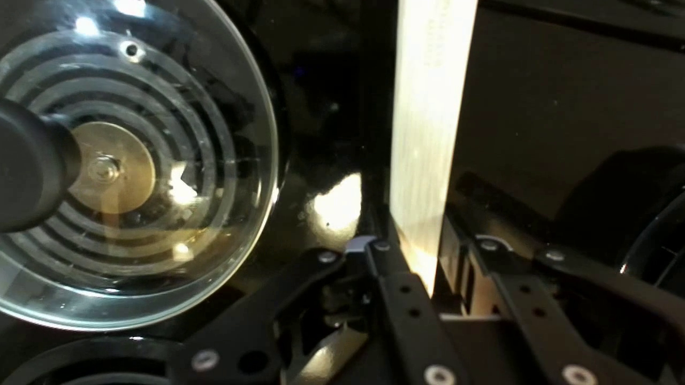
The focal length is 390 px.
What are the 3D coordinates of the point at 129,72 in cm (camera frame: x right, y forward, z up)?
(-11.3, 20.7, 6.4)

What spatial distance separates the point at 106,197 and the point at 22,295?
0.238 feet

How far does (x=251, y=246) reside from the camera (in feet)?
0.70

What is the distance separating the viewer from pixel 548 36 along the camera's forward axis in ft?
0.72

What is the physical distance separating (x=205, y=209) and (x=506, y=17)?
0.664 feet

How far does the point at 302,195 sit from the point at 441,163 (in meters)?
0.11

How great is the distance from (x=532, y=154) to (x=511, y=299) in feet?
0.56

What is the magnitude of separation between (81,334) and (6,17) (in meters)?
0.19

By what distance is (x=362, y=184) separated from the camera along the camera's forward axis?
0.792 feet

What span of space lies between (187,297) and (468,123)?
191 millimetres

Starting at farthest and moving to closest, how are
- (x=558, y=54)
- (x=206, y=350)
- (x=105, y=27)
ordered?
(x=558, y=54) > (x=105, y=27) > (x=206, y=350)

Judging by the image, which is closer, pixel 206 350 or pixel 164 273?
pixel 206 350

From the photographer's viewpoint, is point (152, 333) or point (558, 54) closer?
point (558, 54)

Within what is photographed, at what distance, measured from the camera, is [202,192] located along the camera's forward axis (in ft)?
0.75

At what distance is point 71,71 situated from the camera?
8.13 inches

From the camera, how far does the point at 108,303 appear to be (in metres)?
0.23

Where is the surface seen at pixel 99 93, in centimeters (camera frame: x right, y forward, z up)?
(-13.1, 21.0, 5.4)

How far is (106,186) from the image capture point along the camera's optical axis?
0.736 ft

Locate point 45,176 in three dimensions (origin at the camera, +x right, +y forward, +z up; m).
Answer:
(-0.113, 0.148, 0.007)

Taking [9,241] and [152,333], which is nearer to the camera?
[9,241]

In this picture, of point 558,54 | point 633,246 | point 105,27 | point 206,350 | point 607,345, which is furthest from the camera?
point 633,246

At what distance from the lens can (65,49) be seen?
0.20m

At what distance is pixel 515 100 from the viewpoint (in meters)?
0.23
